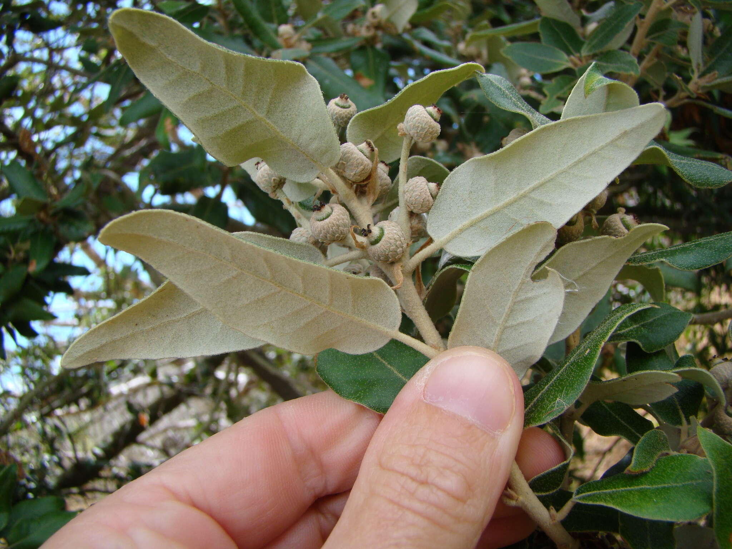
For this image, determine the depth of the glossy dark leaf at (657, 490). In metres, please. Number only. 0.122
Can you tell how far the acorn at (385, 241) is from the camera in metres? Number only. 0.132
